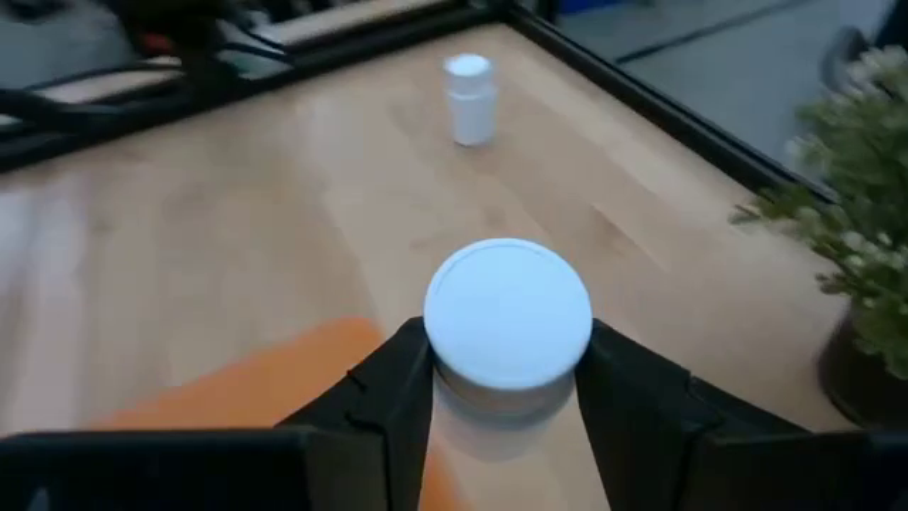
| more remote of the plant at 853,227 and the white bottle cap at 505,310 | The plant |
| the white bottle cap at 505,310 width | 3.4 centimeters |
